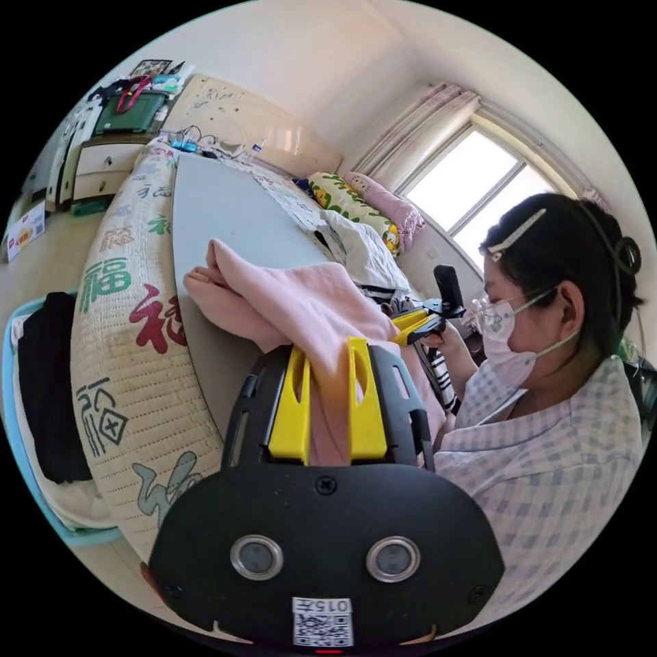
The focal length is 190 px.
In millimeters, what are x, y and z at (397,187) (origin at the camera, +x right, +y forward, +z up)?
(790, 1786, 1707)

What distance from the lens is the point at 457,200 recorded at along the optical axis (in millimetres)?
1548

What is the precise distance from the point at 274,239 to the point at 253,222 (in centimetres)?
9.3

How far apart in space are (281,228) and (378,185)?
1496mm

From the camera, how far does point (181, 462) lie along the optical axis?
0.388 ft

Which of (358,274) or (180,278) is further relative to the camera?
(358,274)

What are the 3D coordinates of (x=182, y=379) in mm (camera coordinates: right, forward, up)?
(-161, 169, -50)

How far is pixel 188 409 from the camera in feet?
0.509

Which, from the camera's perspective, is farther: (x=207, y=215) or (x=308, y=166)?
(x=308, y=166)

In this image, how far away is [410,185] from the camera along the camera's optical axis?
1.783 metres

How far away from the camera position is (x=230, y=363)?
0.701ft

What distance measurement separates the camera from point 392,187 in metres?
1.708

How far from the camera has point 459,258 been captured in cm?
161.1

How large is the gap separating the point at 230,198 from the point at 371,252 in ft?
1.869

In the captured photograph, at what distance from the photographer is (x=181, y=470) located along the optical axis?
0.114 metres

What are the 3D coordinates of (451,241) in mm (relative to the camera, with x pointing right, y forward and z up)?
(1257, 1631, 962)

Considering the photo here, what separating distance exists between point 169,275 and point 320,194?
1.704 metres

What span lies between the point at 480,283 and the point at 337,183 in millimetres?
1662

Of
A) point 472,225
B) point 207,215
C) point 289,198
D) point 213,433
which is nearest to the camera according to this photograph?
point 213,433

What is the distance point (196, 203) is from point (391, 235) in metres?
1.430

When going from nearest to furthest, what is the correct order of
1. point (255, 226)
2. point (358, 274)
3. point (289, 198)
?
1. point (255, 226)
2. point (358, 274)
3. point (289, 198)

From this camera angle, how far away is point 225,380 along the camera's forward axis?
0.197 m

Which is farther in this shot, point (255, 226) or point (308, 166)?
point (308, 166)
